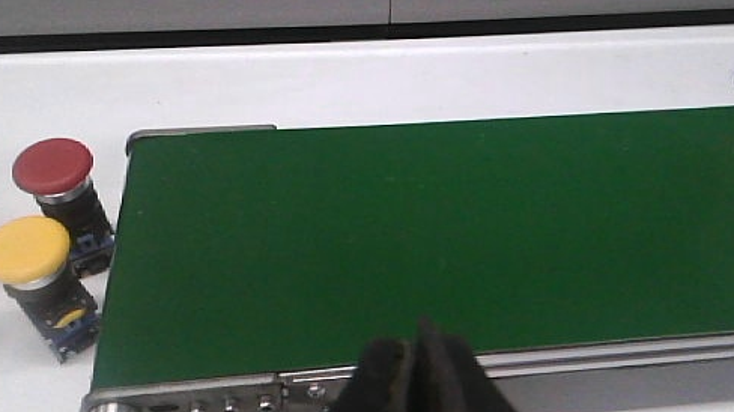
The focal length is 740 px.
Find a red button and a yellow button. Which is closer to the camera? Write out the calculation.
Red button: at (53, 166), depth ≈ 37.7 cm
Yellow button: at (26, 250), depth ≈ 34.3 cm
Depths: 34.3 < 37.7
Closer: yellow button
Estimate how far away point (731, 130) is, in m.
0.425
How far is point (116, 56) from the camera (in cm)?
54.7
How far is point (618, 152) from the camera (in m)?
0.410
